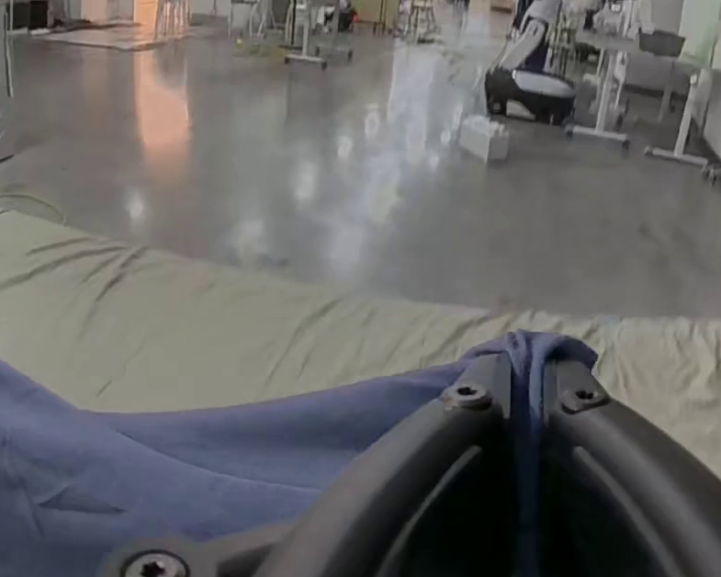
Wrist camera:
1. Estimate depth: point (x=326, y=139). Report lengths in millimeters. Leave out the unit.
3243
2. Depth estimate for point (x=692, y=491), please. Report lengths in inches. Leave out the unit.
2.4
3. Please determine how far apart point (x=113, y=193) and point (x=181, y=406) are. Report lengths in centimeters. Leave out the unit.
206.5
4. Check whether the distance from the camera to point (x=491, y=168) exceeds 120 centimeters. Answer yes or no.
Yes.
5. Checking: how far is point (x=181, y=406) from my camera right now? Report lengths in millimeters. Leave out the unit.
732
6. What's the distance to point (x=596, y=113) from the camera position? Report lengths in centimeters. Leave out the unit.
380.3
